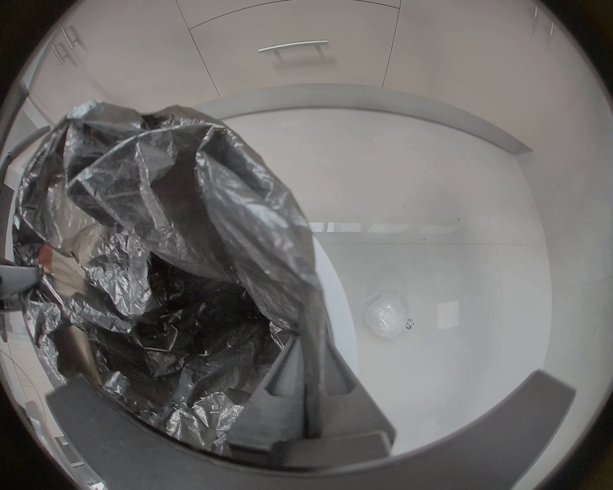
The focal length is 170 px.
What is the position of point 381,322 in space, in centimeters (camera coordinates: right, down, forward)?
(12.2, 12.5, 23.8)

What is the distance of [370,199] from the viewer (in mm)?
350

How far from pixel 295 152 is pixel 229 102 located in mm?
295

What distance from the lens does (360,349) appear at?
10.79 inches

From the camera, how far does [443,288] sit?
288mm

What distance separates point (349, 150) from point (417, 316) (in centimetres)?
42.2

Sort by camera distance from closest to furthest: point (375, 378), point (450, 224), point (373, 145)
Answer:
point (375, 378), point (450, 224), point (373, 145)

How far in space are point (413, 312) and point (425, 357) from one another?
0.106 meters

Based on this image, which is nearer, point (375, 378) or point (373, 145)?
point (375, 378)

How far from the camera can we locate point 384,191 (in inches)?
13.91

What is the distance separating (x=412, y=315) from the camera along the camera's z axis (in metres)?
0.282

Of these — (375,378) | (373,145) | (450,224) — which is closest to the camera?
(375,378)

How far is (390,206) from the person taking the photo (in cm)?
34.2

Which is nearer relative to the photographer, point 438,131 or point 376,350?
point 376,350

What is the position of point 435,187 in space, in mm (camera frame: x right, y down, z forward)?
(338, -151, 348)

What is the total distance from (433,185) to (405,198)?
10.7 centimetres

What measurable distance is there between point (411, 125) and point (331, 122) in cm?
27.1

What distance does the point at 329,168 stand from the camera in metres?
0.378

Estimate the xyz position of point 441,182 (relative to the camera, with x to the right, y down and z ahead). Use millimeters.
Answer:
(364, -168, 351)

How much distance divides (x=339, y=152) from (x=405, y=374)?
0.533 m

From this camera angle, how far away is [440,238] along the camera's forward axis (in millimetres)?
316

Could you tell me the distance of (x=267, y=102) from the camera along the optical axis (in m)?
0.416

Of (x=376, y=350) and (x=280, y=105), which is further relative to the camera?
(x=280, y=105)
